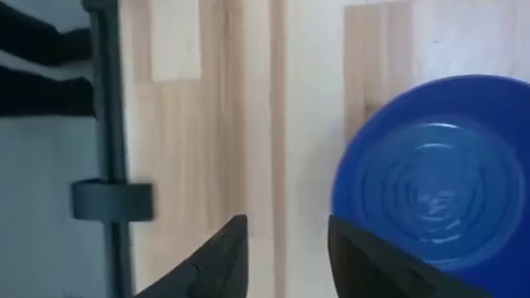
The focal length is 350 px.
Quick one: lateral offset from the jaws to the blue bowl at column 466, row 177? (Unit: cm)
right 10.4 cm
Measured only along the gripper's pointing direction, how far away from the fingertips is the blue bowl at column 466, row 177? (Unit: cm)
7.8 cm
